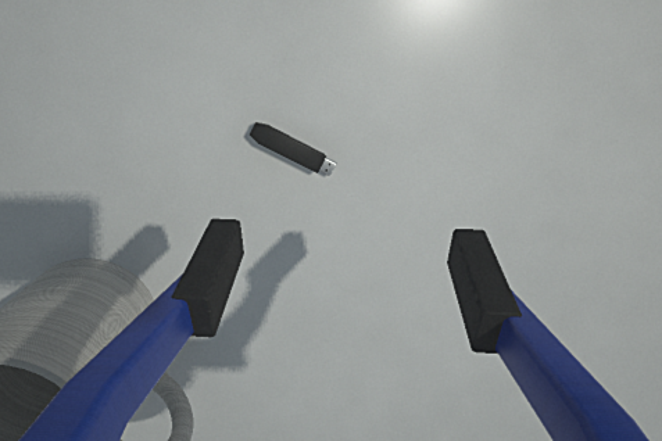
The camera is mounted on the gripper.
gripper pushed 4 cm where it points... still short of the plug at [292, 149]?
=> Yep.
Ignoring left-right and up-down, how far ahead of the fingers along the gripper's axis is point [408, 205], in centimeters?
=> 9.3 cm.
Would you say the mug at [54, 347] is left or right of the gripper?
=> Left.
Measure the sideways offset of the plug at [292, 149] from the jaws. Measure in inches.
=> Left 1.1 in.
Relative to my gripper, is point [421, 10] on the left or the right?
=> Right.
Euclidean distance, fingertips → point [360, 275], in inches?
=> 4.5 in.
